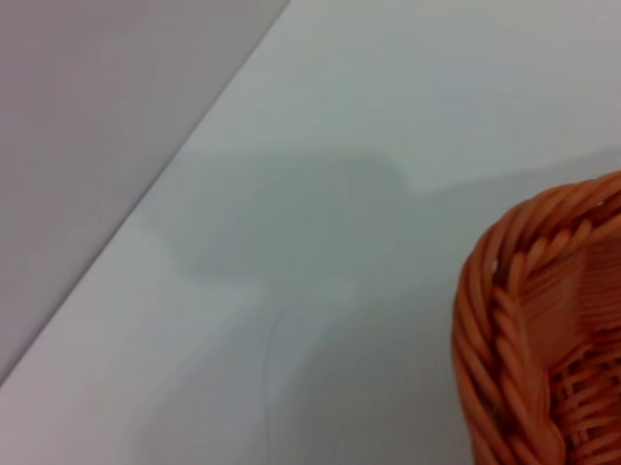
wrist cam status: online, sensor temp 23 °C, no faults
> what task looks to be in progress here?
Unclear, maybe something involving the basket
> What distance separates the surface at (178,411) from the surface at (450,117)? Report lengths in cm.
~17.2 cm
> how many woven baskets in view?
There is one woven basket, partly in view.
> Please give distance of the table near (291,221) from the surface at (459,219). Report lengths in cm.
~7.2 cm
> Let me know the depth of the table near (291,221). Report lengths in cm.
~29.8 cm
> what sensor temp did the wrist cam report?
23 °C
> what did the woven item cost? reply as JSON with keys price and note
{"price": null, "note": "can't tell the price from a photo"}
